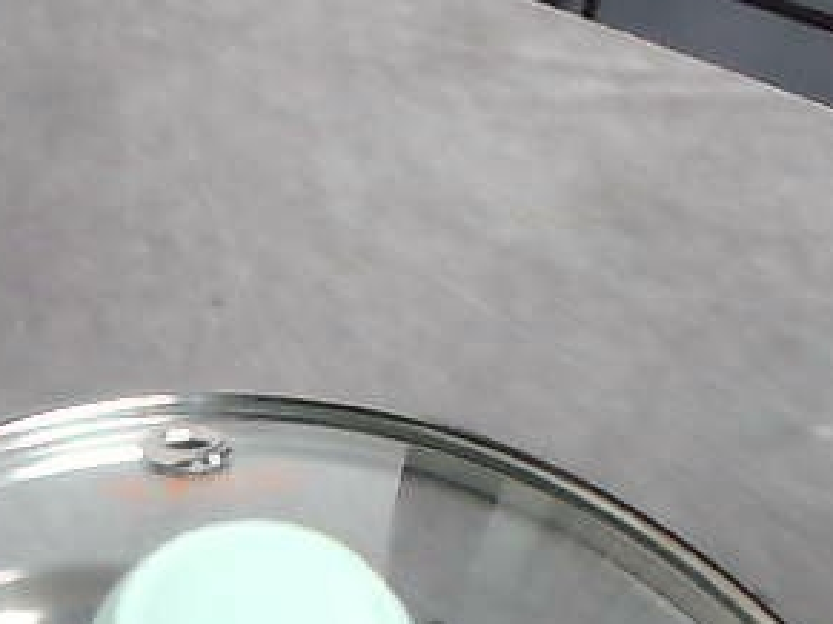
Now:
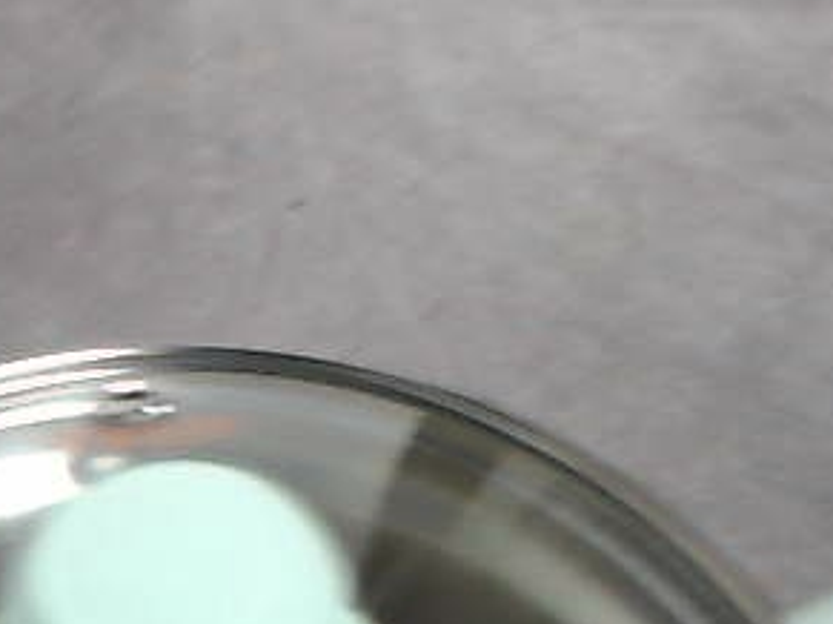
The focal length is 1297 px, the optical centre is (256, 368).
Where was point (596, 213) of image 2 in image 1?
[479, 313]
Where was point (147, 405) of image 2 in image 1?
moved
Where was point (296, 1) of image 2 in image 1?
[222, 96]
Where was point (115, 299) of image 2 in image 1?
[55, 393]
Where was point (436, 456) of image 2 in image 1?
moved
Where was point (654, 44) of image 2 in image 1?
[540, 147]
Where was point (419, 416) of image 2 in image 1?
moved
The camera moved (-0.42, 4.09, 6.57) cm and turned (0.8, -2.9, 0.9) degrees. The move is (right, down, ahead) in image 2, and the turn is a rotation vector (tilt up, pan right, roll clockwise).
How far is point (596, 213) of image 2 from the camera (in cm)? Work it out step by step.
Same point in image 1: (479, 313)
Lens distortion: small
Corrected for the turn = (479, 313) rotated by (-0.8, 2.9, -0.9) degrees = (546, 327)
Parallax in y = 327 - 213 = 114 px
Pixels from centre = 327 - 368 = -41 px
Depth = (focal length * move down - pixels from centre * move ahead) / parallax = (1297 * 4.09 - (-41) * 6.57) / 114 = (5304.73 - (-269.37)) / 114 = 5574.1 / 114 = 48.9 cm
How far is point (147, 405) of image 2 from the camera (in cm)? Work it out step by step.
Same point in image 1: it moved, so can't triangulate
Depth: about 19.3 cm
